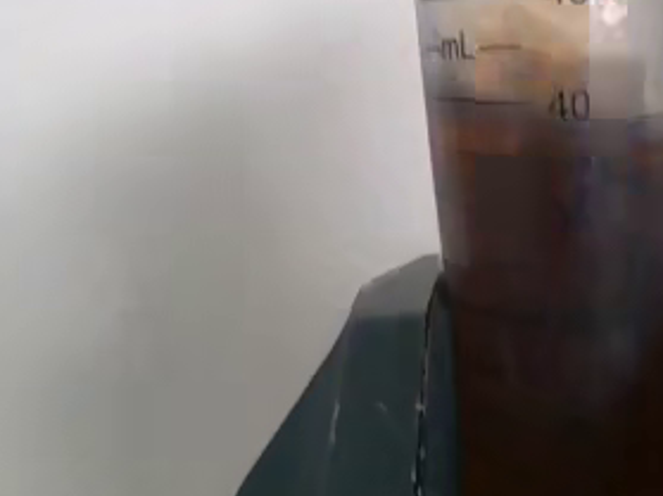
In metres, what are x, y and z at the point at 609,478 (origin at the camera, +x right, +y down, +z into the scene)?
(0.024, 0.020, 0.079)

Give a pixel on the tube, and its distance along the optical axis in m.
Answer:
[566, 221], 0.074 m

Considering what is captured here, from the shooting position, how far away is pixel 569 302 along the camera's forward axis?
76mm

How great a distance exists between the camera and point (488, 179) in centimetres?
7.7

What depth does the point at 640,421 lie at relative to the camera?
78mm

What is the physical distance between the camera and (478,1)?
7.4 centimetres

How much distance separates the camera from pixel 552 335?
7.7cm

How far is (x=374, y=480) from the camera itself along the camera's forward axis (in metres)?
0.064

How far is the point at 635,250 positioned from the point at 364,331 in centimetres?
2.3

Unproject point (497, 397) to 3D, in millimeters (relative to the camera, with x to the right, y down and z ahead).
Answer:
(14, 13, 81)

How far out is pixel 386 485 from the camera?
0.209 ft

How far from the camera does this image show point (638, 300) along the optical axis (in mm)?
75
